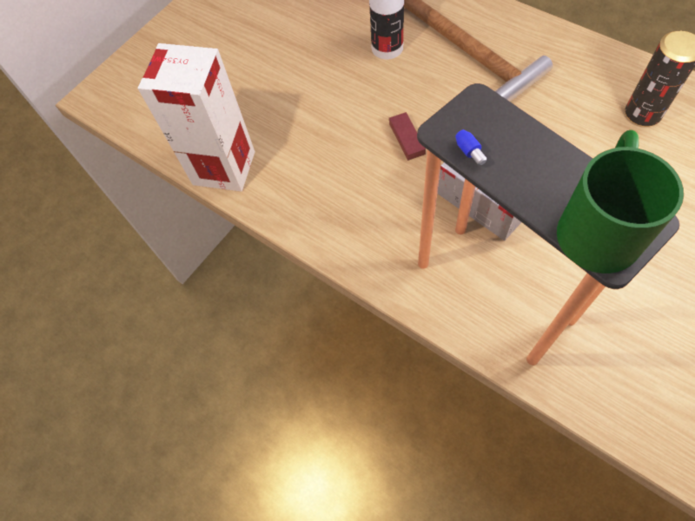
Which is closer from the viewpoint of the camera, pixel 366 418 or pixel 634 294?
pixel 634 294

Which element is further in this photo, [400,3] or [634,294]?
[400,3]

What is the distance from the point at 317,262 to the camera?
78.0 cm

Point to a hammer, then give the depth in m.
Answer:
(483,52), 0.893 m

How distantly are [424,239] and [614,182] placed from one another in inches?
10.41

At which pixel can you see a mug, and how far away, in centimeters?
(625, 197), 46.8 centimeters

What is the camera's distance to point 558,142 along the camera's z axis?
20.44 inches

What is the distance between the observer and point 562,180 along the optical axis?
50.2cm

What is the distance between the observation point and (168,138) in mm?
752

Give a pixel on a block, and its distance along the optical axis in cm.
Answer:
(407, 135), 84.4 cm

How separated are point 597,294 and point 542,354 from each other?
0.092 metres

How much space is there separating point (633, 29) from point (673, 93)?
1.460 m

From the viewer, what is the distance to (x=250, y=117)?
90.1cm

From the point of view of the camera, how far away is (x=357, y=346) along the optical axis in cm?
156.3

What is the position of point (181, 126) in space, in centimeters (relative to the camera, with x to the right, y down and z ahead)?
(-20.9, -16.9, 72.1)

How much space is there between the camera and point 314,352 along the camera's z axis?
156.6 cm

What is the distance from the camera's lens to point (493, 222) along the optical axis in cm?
75.9

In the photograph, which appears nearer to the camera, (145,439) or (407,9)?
(407,9)

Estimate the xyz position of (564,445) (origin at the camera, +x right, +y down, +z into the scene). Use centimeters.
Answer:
(53.4, 45.7, 141.3)

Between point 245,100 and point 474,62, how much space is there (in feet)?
1.220

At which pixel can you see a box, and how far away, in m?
(199, 115), 0.693 m
